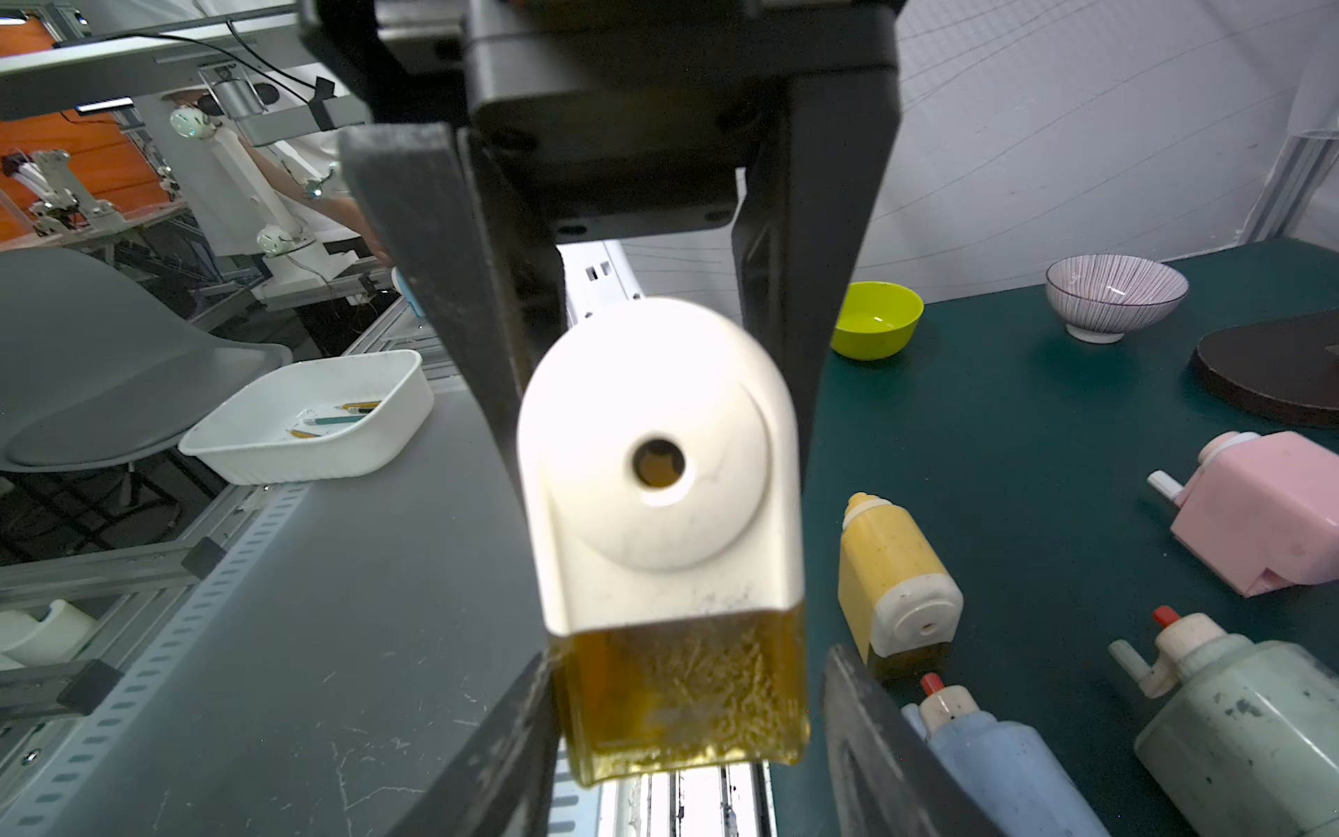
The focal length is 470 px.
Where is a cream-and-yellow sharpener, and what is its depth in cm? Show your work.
Position in the image: (657, 457)
Edge pixels: (641, 300), (691, 766)
Apparent span = sqrt((691 - 641)^2 + (766 - 300)^2) = 469 px
Real span ≈ 7.8 cm
Depth = focal length * real span / apparent span = 470 * 7.8 / 469 = 7.8 cm
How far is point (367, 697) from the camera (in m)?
0.334
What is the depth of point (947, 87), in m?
0.503
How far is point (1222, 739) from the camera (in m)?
0.202
